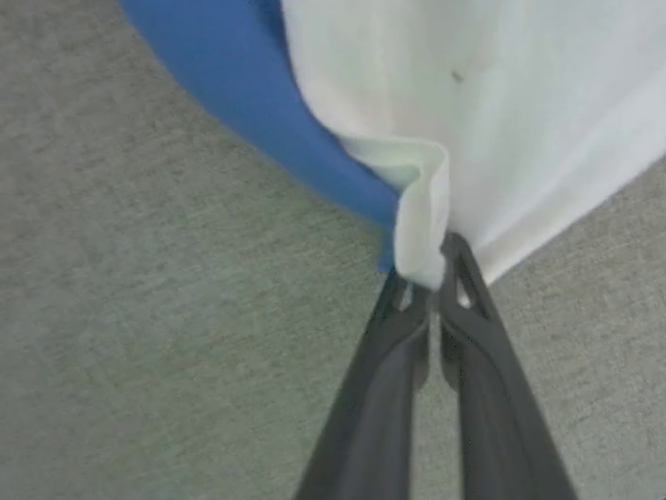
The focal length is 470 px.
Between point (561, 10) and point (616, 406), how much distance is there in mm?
102

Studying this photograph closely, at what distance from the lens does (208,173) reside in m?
0.106

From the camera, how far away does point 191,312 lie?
0.383 feet

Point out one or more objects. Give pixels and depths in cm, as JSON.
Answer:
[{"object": "white sleeve", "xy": [551, 34], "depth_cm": 8.7}]

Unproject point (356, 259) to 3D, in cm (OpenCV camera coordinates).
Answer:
(0.6, 0.2, 10.9)

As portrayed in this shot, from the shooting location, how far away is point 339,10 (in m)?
0.091

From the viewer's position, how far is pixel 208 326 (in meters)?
0.117

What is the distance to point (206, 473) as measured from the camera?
130 mm

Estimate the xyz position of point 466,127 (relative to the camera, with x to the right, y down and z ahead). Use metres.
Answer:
(0.028, -0.026, 0.094)

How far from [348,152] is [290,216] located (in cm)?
2.0

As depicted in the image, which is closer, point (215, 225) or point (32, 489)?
point (215, 225)

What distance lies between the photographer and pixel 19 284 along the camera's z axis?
11.8cm

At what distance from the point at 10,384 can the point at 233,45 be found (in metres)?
0.098

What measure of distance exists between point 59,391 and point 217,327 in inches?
1.69

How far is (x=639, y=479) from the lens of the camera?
12.4cm

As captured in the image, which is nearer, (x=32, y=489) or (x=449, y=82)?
(x=449, y=82)

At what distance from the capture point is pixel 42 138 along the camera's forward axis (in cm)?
10.8

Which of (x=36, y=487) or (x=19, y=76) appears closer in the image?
(x=19, y=76)
